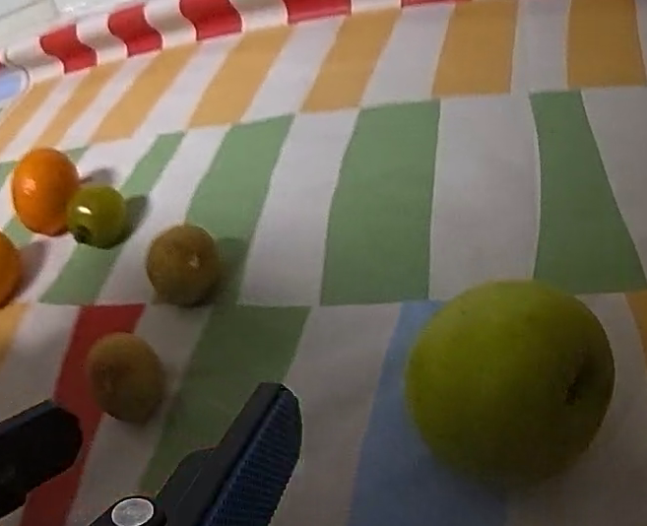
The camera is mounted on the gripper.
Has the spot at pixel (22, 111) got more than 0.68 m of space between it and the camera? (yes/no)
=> No
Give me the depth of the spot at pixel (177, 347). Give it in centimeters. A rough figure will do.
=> Its depth is about 21 cm.
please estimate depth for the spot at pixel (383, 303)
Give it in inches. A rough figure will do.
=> Maybe 8 in.
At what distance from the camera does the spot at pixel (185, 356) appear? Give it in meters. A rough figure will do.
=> Around 0.21 m.
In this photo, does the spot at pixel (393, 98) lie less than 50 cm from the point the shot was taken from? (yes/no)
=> Yes
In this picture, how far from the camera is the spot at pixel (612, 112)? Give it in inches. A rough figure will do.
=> It's 9 in away.
